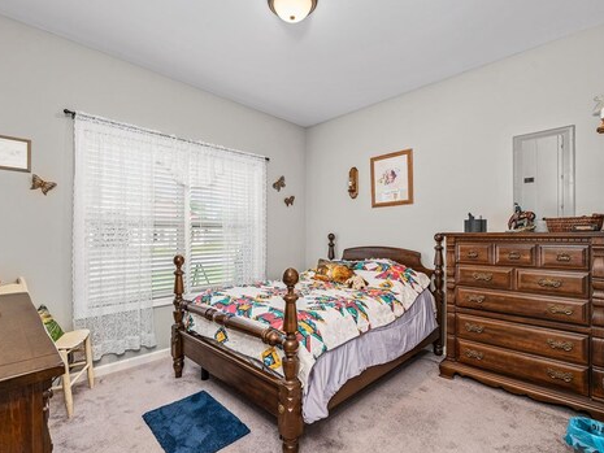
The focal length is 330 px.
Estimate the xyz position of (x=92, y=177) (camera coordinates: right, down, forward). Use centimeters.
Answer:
(-183, -43, 281)

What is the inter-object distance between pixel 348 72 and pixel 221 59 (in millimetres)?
1233

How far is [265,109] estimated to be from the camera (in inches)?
165

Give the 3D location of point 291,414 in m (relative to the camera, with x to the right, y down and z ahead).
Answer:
(-0.06, 1.04, 1.76)

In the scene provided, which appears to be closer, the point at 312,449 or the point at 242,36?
the point at 312,449

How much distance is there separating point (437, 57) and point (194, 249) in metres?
3.05

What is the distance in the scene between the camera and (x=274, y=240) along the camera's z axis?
4.34 m

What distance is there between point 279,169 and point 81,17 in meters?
2.53

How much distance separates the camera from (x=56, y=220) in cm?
264

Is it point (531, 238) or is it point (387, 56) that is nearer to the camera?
point (531, 238)

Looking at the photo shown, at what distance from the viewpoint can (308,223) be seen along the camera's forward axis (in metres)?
4.76

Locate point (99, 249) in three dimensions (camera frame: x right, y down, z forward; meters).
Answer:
(-1.79, 0.21, 2.83)

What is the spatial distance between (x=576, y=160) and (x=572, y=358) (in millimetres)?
1575

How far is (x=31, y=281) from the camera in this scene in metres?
2.51

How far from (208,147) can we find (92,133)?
1.13 meters

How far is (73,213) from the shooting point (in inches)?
107

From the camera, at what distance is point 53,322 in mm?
2428

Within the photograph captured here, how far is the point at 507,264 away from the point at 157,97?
3.50 metres

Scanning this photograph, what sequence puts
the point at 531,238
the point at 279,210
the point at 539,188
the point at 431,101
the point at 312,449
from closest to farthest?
the point at 312,449
the point at 531,238
the point at 539,188
the point at 431,101
the point at 279,210

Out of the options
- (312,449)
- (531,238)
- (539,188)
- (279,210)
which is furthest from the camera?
(279,210)

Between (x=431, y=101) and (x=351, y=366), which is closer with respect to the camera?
(x=351, y=366)

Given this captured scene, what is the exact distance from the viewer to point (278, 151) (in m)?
4.44

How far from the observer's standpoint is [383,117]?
3.96m
